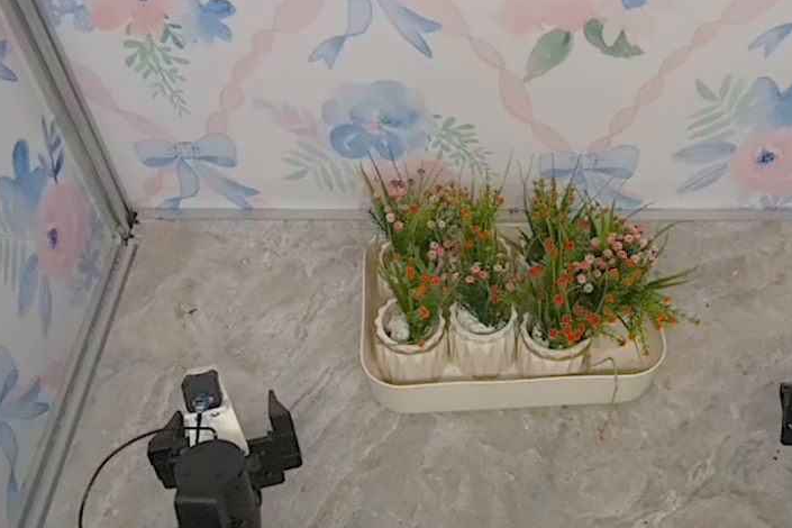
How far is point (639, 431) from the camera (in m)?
1.015
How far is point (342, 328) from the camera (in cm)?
110.9
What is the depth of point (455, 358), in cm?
104.3
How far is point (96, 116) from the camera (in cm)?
113.3
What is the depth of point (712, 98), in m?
1.118
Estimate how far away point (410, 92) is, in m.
1.114
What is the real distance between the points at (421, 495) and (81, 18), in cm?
70.9
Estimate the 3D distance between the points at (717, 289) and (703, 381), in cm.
16.0
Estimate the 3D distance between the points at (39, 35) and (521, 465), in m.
0.771
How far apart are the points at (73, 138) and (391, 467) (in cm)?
61.7
